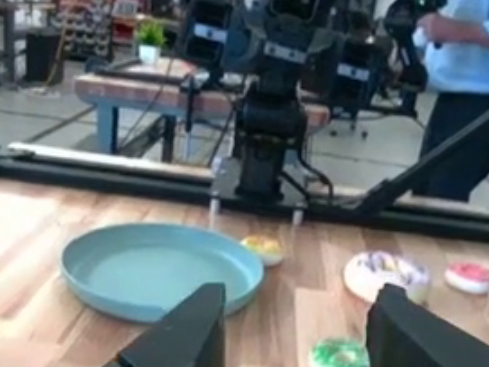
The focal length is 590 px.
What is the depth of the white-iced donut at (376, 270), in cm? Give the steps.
Real size ≈ 8.4 cm
Edge pixels: (343, 275), (428, 278)
Size in the image = √((428 − 343)² + (278 − 275)²) = 85 px
Depth = focal length × real size ÷ size in the image = 590 × 8.4 ÷ 85 = 58.3 cm
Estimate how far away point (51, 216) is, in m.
0.678
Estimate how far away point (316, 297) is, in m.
0.571
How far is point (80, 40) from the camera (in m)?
4.647
